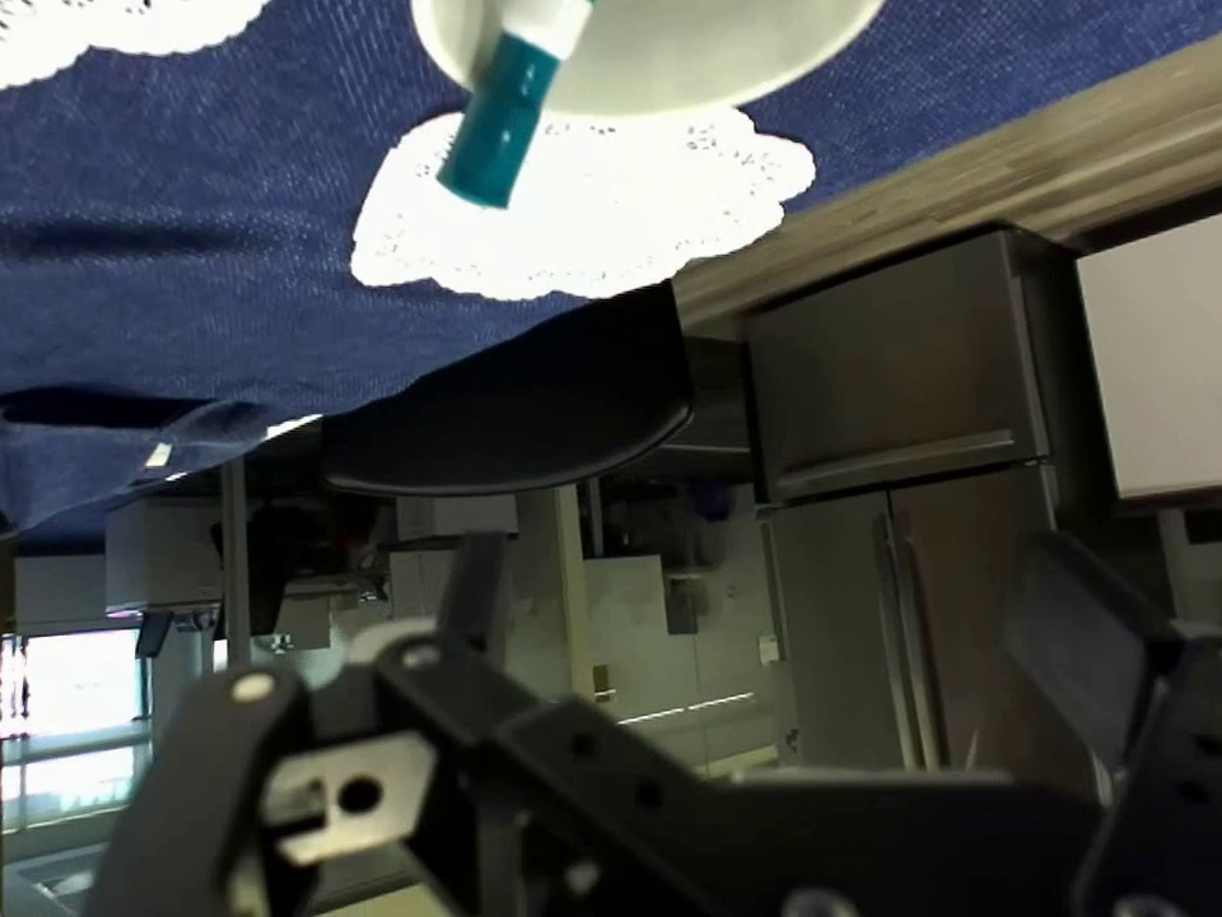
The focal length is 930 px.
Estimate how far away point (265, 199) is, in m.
0.460
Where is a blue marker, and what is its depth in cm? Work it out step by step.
Position in the image: (490, 157)
Opposite edges: (480, 79), (542, 105)
Span in pixels = √((542 − 480)² + (105 − 79)²) = 67 px
Actual span ≈ 1.5 cm
Depth = focal length × actual span / span in pixels = 930 × 1.5 / 67 = 20.8 cm
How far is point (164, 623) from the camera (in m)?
6.100
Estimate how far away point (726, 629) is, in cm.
660.4
